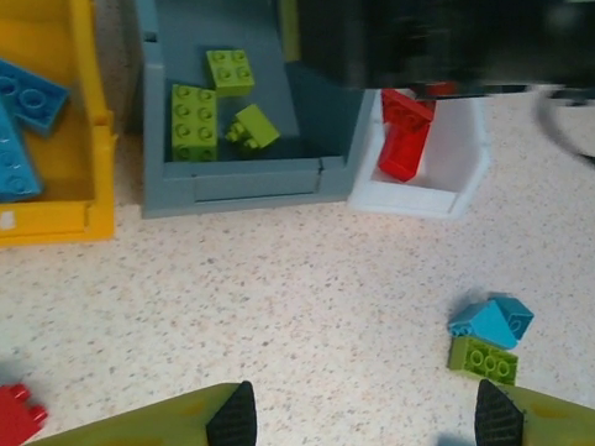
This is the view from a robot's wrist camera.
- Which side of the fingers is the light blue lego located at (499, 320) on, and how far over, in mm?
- right by 121 mm
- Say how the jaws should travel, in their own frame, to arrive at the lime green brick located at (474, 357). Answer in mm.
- right by 97 mm / down by 225 mm / forward by 271 mm
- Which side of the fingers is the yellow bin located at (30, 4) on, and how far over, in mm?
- left by 227 mm
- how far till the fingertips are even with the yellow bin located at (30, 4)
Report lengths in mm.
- about 281 mm
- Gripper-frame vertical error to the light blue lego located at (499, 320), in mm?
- down by 199 mm
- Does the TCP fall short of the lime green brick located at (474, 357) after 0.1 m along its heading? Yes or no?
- yes
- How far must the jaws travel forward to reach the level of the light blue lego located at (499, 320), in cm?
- about 29.1 cm
